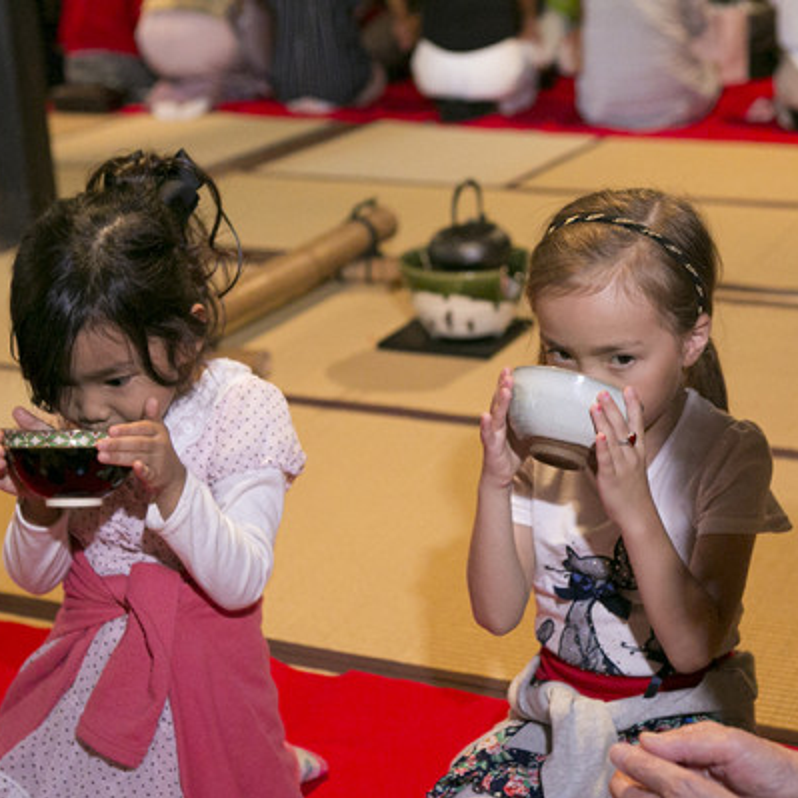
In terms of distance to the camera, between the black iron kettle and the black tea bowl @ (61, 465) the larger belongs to the black iron kettle.
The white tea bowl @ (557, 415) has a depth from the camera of 2.0m.
